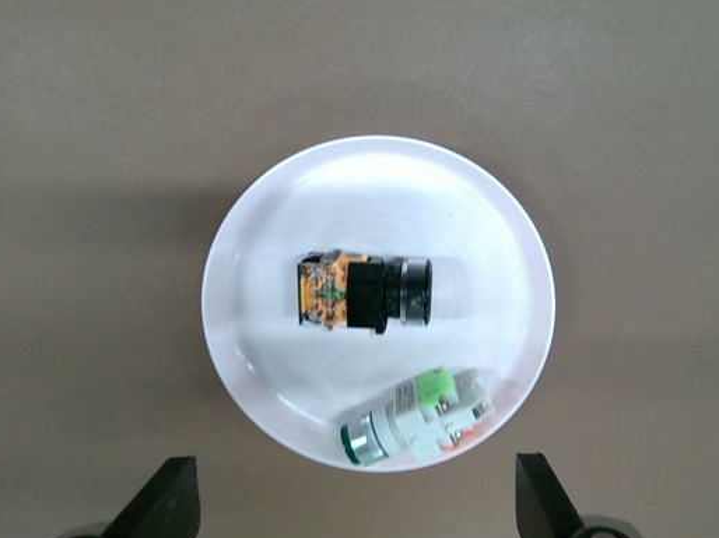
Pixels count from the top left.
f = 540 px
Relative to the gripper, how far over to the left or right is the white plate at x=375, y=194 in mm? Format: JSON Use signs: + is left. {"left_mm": -3}
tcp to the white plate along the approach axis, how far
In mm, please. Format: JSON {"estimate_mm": 130}
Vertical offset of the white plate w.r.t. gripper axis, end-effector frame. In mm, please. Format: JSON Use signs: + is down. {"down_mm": -83}
